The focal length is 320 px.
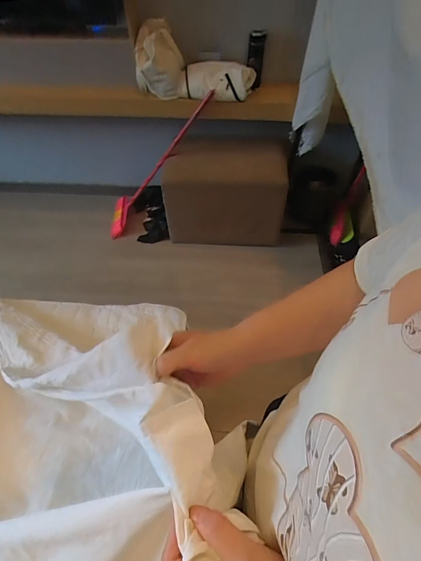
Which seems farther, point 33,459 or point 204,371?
point 33,459

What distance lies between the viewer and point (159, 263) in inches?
71.89

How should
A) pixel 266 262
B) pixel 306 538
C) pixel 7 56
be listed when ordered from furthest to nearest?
pixel 266 262 → pixel 7 56 → pixel 306 538

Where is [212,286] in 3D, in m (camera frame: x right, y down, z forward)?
(0.011, 0.031, 1.609)

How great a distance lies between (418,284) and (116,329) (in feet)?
2.588

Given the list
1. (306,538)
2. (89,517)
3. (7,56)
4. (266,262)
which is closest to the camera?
(306,538)

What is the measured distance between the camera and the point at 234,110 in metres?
1.484

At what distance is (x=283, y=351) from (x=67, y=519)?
293 millimetres

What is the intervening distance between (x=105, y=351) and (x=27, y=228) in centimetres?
191.1

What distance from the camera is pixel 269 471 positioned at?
270 mm

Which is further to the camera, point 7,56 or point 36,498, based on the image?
point 7,56

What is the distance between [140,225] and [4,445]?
1417 mm

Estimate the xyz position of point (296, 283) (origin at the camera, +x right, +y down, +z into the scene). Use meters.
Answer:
(0.464, 0.015, 1.728)

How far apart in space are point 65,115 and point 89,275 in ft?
2.653

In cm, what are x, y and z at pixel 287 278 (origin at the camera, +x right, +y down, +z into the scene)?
(41.7, -1.2, 173.3)

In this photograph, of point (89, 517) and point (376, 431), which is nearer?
point (376, 431)

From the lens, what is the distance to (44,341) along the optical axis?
0.760 metres

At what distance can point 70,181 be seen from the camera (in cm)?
208.4

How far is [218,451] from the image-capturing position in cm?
39.9

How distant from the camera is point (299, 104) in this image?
54.68 inches

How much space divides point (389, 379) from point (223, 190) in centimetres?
150.2

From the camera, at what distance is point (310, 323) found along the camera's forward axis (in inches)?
14.12

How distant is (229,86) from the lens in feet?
4.369
